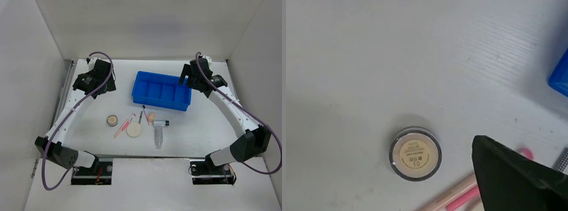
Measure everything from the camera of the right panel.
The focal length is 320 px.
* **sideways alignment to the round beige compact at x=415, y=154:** right by 3.9 centimetres
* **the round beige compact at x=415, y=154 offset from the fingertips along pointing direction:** 11.2 centimetres
